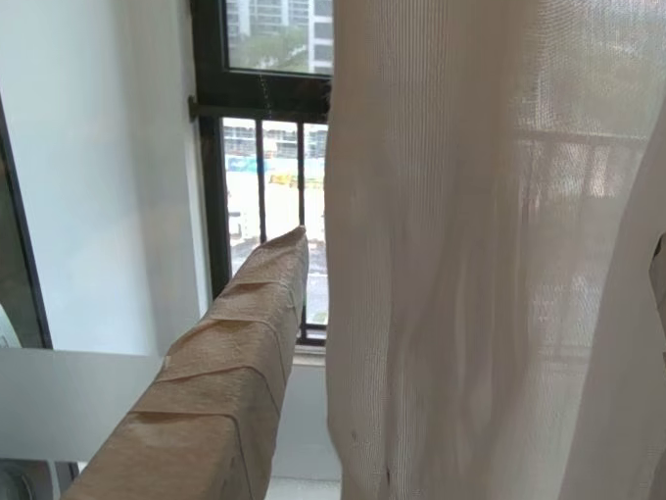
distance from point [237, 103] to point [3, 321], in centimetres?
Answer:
85 cm.
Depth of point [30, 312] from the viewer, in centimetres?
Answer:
138 cm.
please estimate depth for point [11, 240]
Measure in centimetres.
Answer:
135 cm.
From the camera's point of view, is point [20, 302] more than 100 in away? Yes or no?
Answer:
No.
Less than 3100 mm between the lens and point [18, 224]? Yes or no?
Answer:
Yes.
